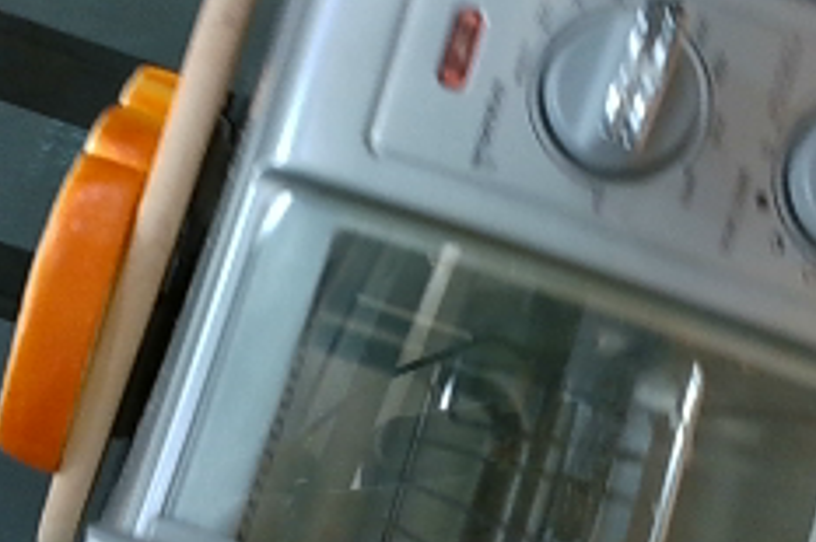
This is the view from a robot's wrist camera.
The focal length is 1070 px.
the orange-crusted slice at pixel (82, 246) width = 2.0 cm
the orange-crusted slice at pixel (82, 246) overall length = 8.9 cm
